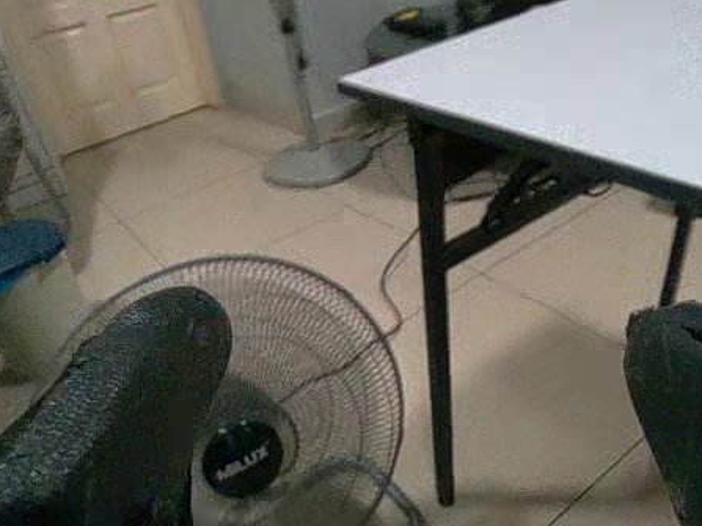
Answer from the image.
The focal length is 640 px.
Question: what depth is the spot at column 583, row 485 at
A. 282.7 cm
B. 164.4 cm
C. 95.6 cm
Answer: C

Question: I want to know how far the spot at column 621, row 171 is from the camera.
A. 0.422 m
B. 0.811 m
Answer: A

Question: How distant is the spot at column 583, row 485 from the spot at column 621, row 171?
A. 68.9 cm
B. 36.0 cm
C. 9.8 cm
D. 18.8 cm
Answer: A

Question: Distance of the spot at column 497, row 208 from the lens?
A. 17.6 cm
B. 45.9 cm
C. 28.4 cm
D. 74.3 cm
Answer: D

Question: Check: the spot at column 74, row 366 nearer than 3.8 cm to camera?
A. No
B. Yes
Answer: A

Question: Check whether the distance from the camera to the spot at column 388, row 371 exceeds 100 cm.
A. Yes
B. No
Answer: B

